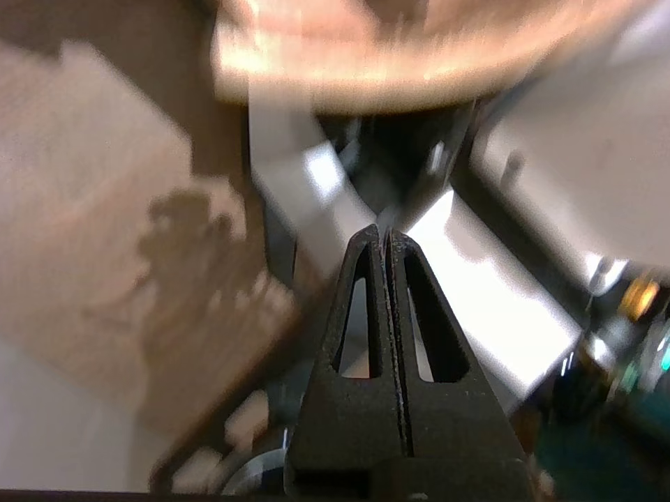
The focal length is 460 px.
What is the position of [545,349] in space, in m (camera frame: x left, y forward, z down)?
(-0.141, 0.298, 0.066)

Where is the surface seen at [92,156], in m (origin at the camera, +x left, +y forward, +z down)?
(0.350, 0.661, -0.136)

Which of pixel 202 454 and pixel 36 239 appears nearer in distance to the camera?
pixel 202 454

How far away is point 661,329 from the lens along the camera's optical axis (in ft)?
0.968

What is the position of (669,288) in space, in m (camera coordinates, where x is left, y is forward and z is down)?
(-0.222, 0.292, 0.025)

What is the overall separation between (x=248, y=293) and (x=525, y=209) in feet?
1.994

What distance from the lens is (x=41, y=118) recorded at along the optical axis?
24.85 inches

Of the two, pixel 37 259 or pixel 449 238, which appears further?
pixel 37 259

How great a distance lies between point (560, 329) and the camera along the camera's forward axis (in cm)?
29.4

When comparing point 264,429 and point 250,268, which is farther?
point 250,268

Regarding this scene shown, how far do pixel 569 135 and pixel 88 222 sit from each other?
68.0cm

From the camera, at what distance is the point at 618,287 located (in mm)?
296

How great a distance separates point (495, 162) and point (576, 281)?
9.9 centimetres

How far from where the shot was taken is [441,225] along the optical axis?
0.261 m

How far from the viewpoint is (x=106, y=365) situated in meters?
0.787

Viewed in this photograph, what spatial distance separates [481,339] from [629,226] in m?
0.107

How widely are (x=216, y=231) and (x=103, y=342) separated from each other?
10.70 inches

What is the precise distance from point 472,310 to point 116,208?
1.962ft

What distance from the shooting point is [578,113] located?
0.200 metres

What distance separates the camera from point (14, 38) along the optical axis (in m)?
0.599

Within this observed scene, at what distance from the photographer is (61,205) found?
673 millimetres
